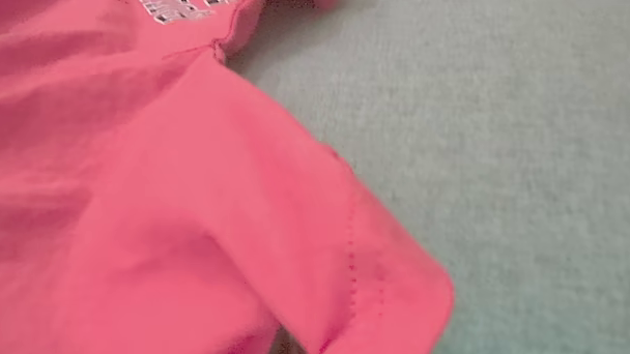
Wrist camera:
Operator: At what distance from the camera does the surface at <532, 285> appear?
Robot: About 134 millimeters
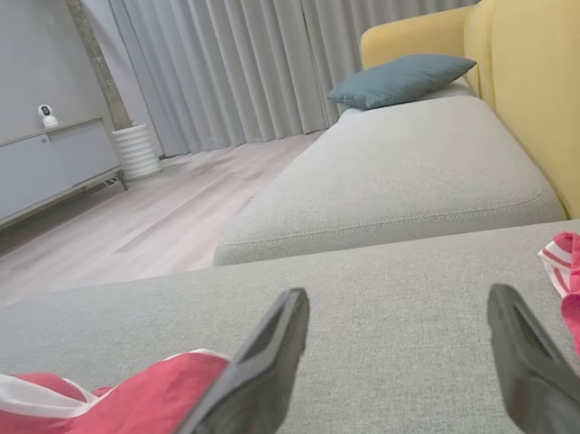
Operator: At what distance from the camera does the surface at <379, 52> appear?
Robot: About 2820 millimeters
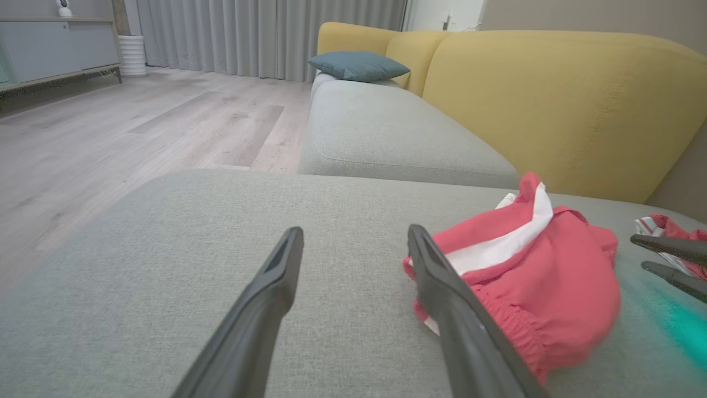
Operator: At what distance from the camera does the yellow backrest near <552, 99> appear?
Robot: About 652 millimeters
